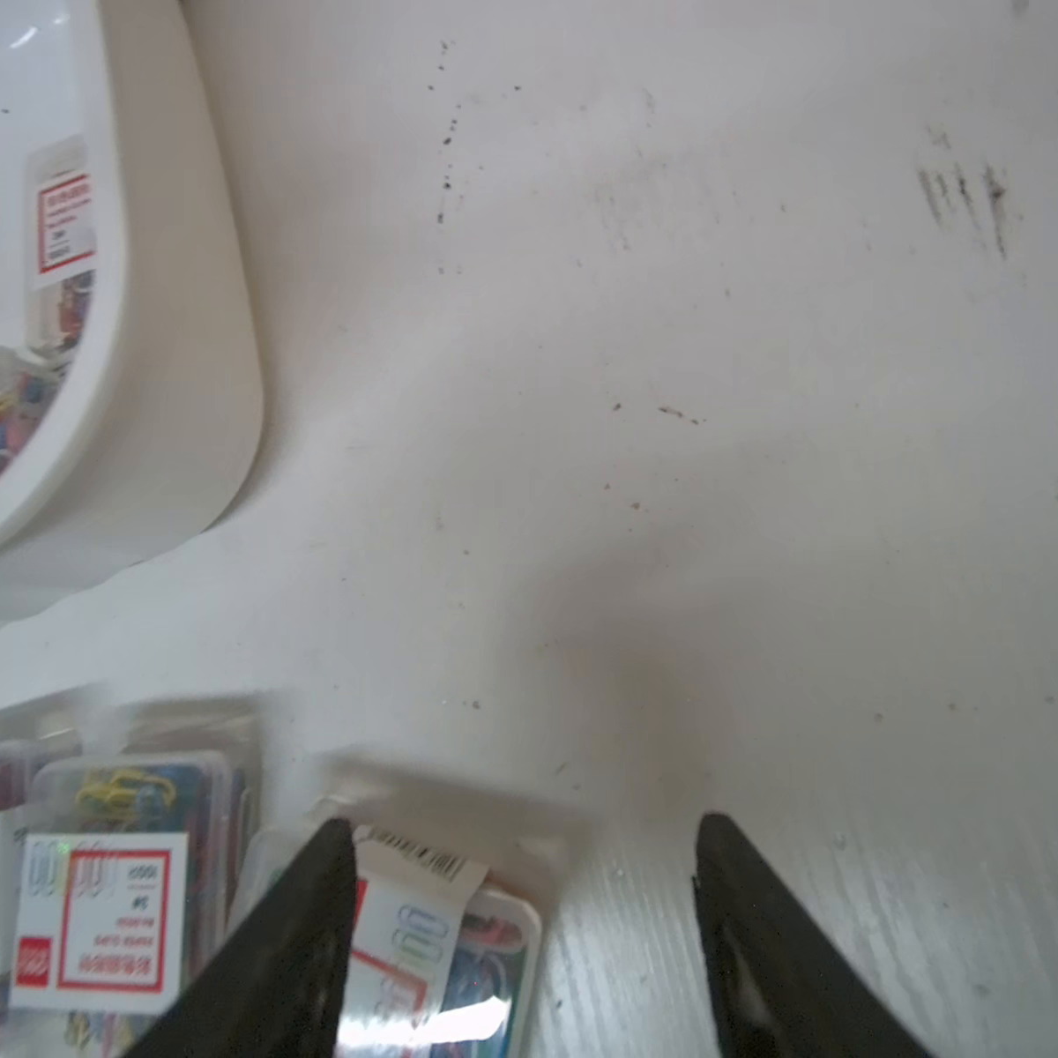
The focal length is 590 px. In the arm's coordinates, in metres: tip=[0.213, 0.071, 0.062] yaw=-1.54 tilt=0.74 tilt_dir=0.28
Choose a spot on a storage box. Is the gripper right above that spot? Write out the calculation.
Storage box: at (174, 368)
Spot straight below the gripper: (571, 796)
Error right in the image ≈ -0.086 m
Error up in the image ≈ 0.092 m
Image right, in the arm's axes = (cos(yaw), sin(yaw)) = (cos(-1.54), sin(-1.54)) = (0.031, -1.000)
Image up, in the arm's axes = (-sin(yaw), cos(yaw)) = (1.000, 0.031)
Move = error right × image right + error up × image up = -0.086 × (0.031, -1.000) + 0.092 × (1.000, 0.031) = (0.089, 0.089) m
Goal = tip + move = (0.213, 0.071) + (0.089, 0.089) = (0.302, 0.160) m
Distance to move = √(0.089² + 0.089²) = 0.126 m
Lined up (within 0.02 m)? 0.126 ≥ 0.02, so no
